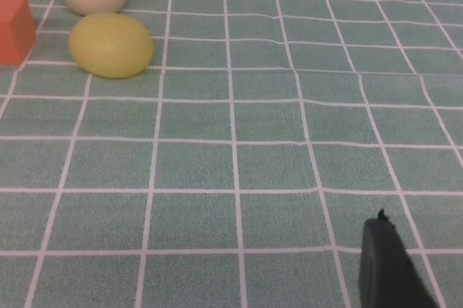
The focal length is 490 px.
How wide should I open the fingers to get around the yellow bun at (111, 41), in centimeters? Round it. Approximately 6 cm.
